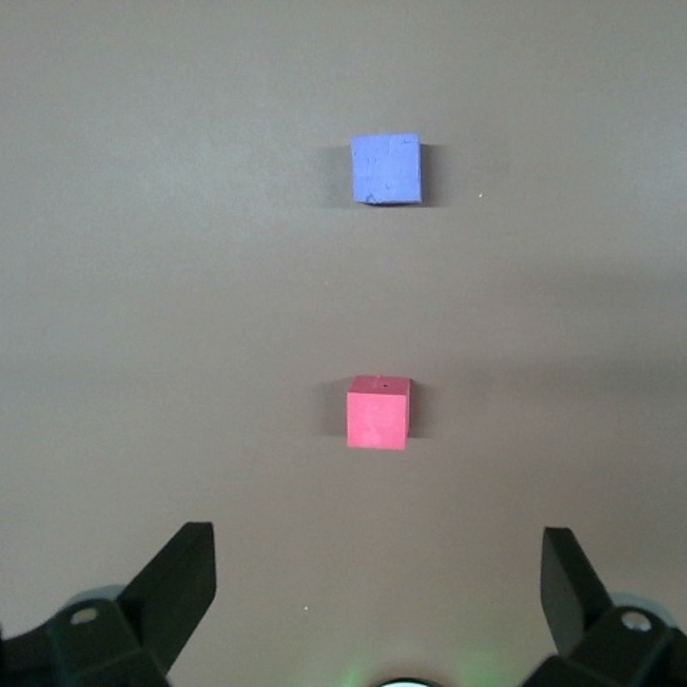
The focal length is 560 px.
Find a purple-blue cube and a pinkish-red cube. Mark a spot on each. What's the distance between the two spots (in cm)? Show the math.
Purple-blue cube: at (388, 158), depth ≈ 50.0 cm
Pinkish-red cube: at (378, 400), depth ≈ 55.8 cm
Gap across the image ≈ 22.4 cm
Depth gap = 55.8 − 50.0 = 5.8 cm
Total distance = √(gap across the image² + depth gap²) = √(22.4² + 5.8²) = 23.1 cm
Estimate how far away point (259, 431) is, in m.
0.63
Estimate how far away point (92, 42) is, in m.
0.55
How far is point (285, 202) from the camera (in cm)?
57.3
